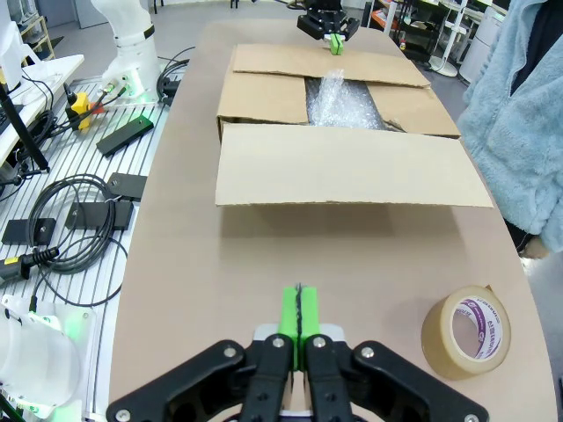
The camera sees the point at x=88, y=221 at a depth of 55.3cm.
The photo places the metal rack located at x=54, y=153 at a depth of 67.7cm.
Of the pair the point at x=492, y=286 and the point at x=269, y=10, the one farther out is the point at x=269, y=10.
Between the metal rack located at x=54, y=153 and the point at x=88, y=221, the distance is 31.4cm.
